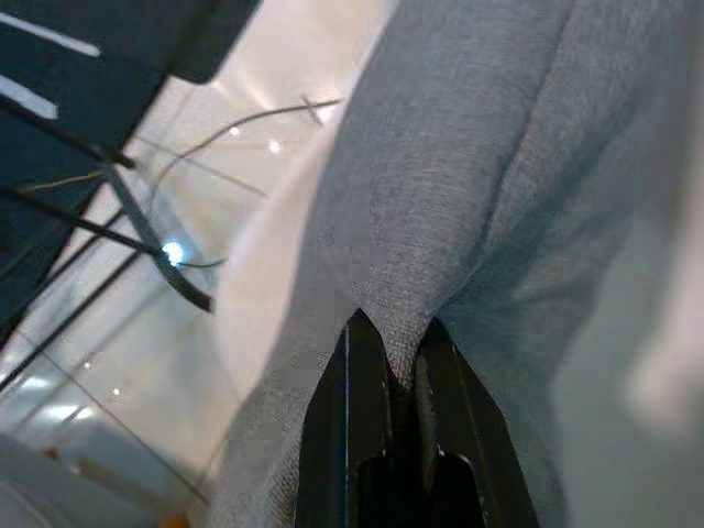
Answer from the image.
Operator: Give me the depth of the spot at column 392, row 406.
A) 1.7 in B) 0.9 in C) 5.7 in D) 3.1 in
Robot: D)
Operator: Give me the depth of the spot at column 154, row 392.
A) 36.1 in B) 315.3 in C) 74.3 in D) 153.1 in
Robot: A)
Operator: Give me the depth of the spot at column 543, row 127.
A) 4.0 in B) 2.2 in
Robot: A)
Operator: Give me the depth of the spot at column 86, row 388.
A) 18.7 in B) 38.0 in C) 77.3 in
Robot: B)
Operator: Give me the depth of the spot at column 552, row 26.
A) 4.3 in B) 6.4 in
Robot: A)
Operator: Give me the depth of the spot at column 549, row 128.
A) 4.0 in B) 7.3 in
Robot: A)
